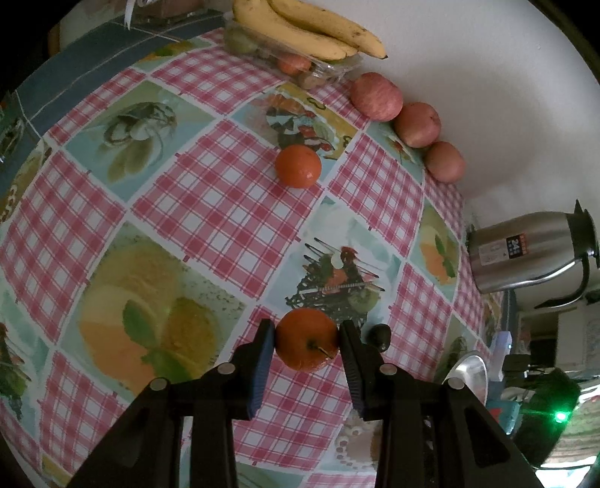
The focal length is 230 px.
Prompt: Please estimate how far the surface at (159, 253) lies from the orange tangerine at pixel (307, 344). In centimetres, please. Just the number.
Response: 11.6

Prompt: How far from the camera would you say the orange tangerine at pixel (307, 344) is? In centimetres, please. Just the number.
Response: 10.4

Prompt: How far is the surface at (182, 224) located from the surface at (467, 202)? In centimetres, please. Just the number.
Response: 49.3

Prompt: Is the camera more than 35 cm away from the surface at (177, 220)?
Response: No.

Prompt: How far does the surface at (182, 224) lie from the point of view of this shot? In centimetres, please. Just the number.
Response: 15.3

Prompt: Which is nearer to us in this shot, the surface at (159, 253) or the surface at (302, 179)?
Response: surface at (159, 253)

